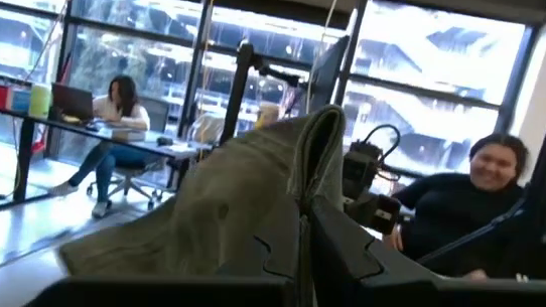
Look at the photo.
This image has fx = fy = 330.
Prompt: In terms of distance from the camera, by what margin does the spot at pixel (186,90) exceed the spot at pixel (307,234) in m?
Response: 3.61 m

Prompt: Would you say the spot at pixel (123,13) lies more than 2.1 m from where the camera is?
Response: yes

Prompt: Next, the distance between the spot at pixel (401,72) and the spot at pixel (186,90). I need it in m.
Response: 2.42 m

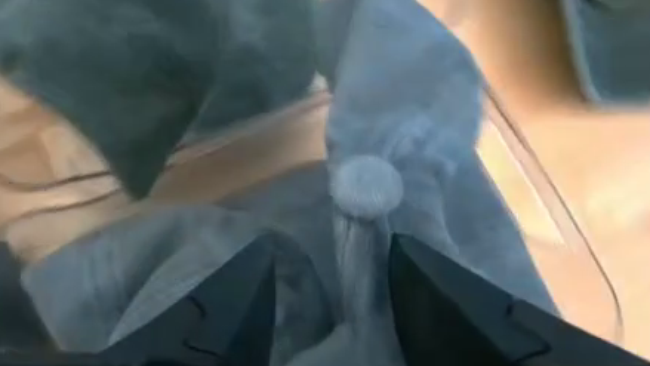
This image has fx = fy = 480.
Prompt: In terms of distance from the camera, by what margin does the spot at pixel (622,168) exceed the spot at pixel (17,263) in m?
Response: 0.10 m

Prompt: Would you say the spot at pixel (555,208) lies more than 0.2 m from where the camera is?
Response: yes

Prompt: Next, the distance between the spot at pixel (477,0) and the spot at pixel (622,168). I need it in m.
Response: 0.17 m

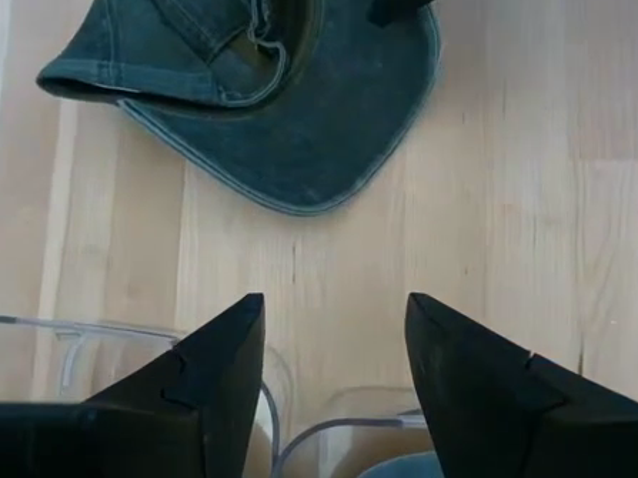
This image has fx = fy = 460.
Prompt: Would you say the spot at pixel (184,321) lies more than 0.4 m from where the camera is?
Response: no

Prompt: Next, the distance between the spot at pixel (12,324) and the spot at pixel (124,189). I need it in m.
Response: 0.12 m

